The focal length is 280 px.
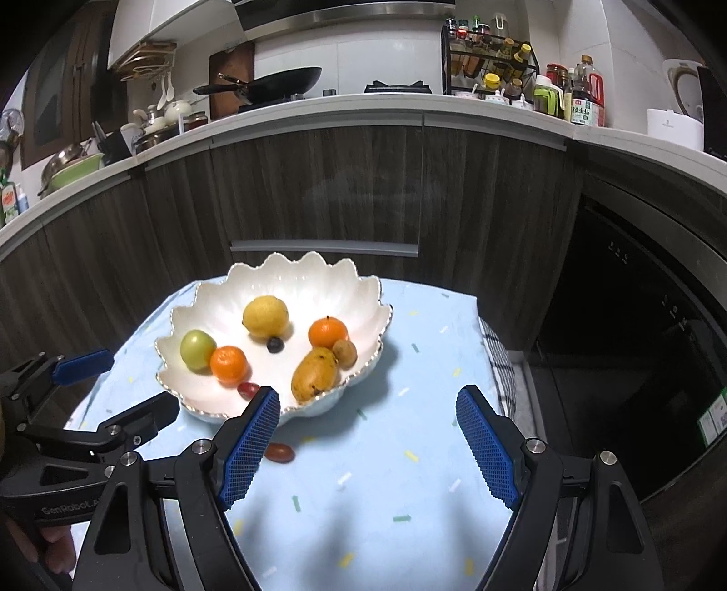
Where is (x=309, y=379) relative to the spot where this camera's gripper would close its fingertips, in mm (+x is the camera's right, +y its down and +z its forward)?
(-55, 25, 122)

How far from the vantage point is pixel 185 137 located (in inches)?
22.31

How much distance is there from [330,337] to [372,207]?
459 millimetres

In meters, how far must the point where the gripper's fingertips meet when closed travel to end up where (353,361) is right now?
0.168

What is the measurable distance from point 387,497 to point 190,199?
0.936 m

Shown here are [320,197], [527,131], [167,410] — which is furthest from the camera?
[320,197]

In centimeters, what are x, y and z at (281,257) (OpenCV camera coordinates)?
(-13.2, -8.4, 40.9)

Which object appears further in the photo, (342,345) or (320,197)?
(320,197)

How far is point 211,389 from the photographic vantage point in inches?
11.06

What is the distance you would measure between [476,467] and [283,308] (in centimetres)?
27.6

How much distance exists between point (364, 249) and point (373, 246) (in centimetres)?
2.5

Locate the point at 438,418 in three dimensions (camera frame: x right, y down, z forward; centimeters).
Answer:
(7.0, 10.3, 25.7)

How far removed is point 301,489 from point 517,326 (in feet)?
2.595

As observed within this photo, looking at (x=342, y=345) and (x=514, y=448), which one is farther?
(x=342, y=345)

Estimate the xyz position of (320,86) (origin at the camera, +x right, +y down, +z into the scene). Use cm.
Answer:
(-20.0, -95.9, 88.9)

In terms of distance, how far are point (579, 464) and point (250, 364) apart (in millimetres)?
333

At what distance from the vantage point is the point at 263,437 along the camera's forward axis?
0.305 feet

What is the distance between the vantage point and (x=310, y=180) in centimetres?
64.4

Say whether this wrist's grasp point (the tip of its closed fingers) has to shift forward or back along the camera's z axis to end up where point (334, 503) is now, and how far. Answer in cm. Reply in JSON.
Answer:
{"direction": "forward", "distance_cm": 6.7}

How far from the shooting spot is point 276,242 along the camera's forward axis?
76.9 centimetres

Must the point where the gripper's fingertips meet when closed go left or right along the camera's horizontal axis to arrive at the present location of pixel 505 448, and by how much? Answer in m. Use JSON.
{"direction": "right", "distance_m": 0.041}

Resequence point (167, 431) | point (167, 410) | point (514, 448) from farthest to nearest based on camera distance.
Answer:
point (167, 431), point (167, 410), point (514, 448)

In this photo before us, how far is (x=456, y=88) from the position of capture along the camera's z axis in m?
0.665

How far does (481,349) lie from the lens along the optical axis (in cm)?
31.8

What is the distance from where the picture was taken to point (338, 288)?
15.10 inches

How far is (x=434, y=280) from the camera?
0.755 m

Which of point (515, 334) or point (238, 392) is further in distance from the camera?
point (515, 334)
